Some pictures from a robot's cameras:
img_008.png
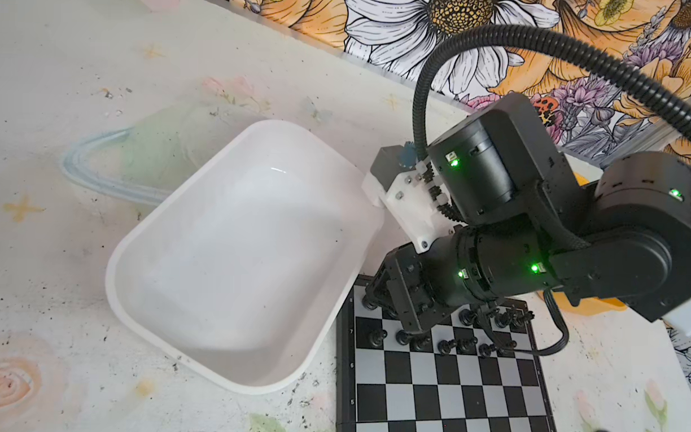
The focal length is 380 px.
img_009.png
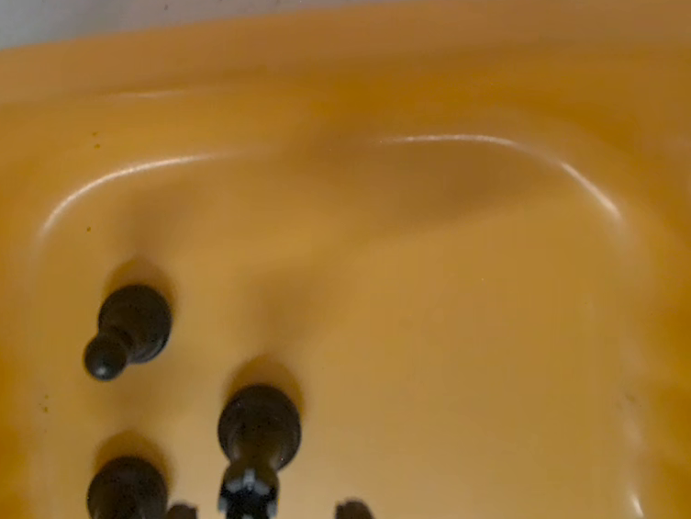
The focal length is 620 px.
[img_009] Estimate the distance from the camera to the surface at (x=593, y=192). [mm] 129 millimetres
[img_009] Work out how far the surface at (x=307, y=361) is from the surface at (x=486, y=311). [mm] 39 millimetres
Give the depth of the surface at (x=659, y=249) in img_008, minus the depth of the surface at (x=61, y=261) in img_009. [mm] 40 millimetres
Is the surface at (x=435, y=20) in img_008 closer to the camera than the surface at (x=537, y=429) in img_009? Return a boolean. false
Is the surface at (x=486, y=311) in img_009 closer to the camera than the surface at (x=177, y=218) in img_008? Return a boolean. true
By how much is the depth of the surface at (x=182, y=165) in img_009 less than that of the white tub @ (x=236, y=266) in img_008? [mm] 271 millimetres
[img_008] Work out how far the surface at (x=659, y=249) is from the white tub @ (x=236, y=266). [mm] 346 millimetres
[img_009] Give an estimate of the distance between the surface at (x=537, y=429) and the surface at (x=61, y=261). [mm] 107 millimetres
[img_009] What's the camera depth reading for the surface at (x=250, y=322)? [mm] 133 millimetres
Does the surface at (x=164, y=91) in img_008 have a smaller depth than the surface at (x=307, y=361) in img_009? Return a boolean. false
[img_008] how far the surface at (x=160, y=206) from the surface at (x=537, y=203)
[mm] 280 millimetres
